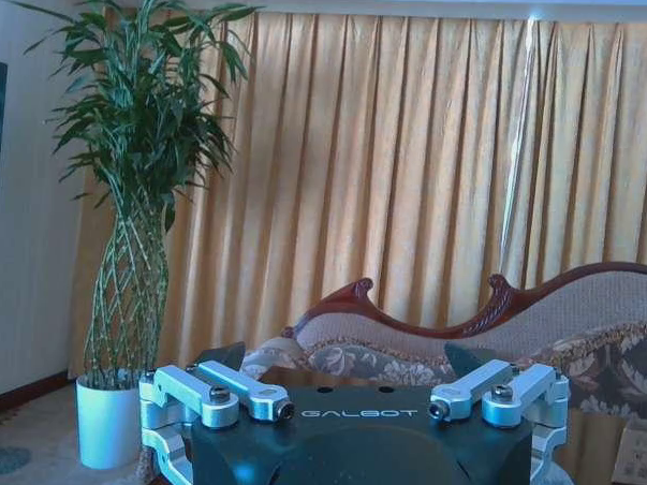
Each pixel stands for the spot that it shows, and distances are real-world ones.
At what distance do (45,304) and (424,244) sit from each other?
2.154 metres

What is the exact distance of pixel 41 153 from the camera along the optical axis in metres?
2.254

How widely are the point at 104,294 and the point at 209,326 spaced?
78.8cm

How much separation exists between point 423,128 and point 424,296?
927mm

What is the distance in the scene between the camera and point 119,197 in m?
1.783

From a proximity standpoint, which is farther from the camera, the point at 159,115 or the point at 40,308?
the point at 40,308

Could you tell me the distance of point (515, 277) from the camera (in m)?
2.233

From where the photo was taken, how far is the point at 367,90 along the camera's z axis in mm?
2389

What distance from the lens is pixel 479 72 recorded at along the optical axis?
2.308 metres

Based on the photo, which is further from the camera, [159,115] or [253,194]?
[253,194]

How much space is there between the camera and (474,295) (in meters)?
2.252

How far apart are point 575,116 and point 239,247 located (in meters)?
1.980

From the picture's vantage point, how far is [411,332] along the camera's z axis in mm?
1775

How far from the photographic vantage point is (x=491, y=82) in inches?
90.26

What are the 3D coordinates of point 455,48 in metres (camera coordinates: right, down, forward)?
(0.726, -1.066, 2.336)

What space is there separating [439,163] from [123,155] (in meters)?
1.570

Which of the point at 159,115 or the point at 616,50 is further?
the point at 616,50

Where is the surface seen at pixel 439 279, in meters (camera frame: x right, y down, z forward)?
(0.632, 0.203, 2.304)

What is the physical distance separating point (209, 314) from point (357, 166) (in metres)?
1.218

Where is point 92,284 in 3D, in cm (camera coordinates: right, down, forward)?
(-136.6, 25.1, 248.5)

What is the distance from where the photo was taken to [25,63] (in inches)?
83.32
